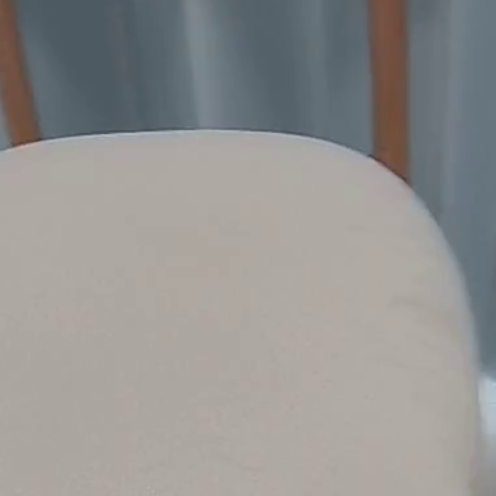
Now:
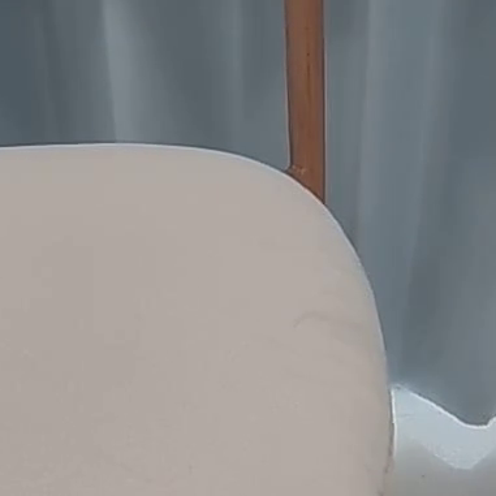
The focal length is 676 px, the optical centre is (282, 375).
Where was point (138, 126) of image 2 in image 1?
[221, 112]
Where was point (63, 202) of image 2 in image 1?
[147, 188]
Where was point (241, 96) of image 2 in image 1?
[324, 81]
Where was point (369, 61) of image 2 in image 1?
[452, 44]
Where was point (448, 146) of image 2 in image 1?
out of view
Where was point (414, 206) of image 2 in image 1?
out of view
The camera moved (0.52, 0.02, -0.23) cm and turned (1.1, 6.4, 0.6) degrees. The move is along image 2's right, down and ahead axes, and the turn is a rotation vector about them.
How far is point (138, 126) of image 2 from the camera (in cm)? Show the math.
Match in image 1: (221, 112)
Lens distortion: too large to triangulate
Depth by eye ≈ 57.4 cm
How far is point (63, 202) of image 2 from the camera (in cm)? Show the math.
Match in image 1: (147, 188)
Lens distortion: too large to triangulate
Depth by eye ≈ 38.3 cm
